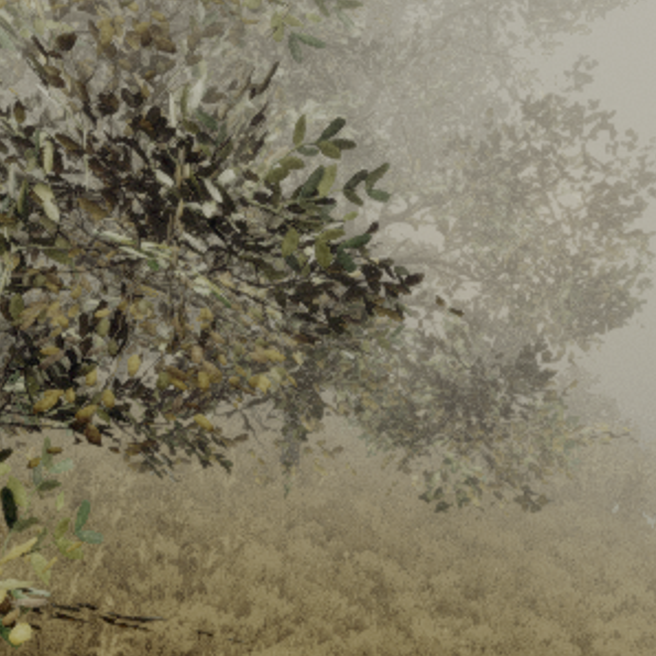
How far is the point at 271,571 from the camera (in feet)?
31.6

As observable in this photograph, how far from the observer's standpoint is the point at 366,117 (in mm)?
13756

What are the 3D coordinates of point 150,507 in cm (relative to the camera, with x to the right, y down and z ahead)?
(-281, 286, 1134)

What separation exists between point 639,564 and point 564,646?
4.50 meters

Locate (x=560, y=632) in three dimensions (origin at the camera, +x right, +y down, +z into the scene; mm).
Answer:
(3099, 4058, 9279)

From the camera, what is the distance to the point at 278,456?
1692 centimetres

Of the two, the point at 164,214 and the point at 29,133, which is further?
the point at 164,214

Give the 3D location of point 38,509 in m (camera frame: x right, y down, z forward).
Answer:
(-4.22, 2.66, 10.44)

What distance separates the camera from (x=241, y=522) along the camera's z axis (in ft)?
35.7

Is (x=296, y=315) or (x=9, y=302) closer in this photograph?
(x=9, y=302)

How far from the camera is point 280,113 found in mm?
8084

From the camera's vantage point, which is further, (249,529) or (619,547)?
(619,547)

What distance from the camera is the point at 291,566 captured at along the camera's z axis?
10.2 m

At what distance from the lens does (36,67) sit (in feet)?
11.2

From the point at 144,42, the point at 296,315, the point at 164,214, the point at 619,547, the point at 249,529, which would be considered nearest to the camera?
the point at 144,42

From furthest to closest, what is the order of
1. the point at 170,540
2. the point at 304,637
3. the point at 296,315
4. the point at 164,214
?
the point at 170,540
the point at 304,637
the point at 296,315
the point at 164,214

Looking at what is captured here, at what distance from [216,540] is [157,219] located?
283 inches

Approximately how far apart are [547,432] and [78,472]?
25.9 ft

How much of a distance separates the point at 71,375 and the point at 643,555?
13249 mm

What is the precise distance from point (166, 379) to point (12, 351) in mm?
1377

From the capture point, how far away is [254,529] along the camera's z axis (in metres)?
11.5

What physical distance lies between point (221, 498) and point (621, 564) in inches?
302

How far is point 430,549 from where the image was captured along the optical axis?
11584mm
